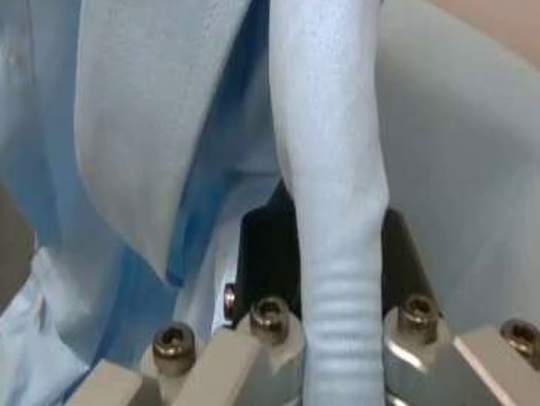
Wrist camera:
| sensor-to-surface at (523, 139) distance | 60.3 cm |
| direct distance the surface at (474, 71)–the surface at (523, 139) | 8.9 cm |
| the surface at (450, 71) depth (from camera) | 62.8 cm |
